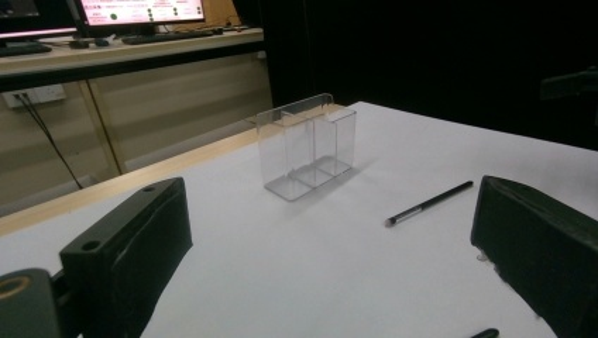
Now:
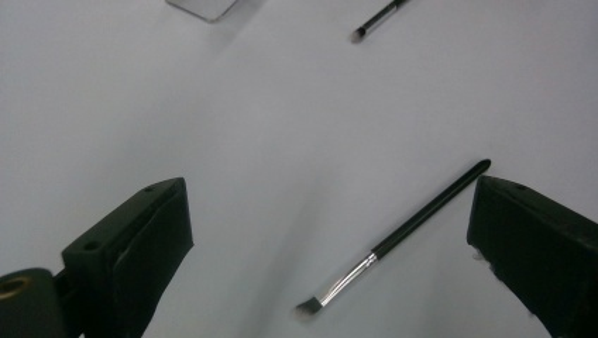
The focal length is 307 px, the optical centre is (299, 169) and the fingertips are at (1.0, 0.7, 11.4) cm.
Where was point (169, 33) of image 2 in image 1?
[260, 203]
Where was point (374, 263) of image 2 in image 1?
out of view
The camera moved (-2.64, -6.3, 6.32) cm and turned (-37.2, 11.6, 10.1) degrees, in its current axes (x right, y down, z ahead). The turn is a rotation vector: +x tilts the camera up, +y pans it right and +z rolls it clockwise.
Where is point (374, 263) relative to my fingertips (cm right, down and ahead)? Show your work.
Same point in image 1: out of view, so can't triangulate
Estimated depth ≈ 17.7 cm
Right of the camera = (x - centre x) × depth / focal length = (374 - 299) × 17.7 / 307 = 4.3 cm
Down from the camera = (y - centre y) × depth / focal length = (263 - 169) × 17.7 / 307 = 5.4 cm
From the fingertips = (right, down, depth) - fingertips = (4.3, 5.4, 17.7) - (1.0, 0.7, 11.4) = (3.3, 4.7, 6.3) cm
Between the fingers? no
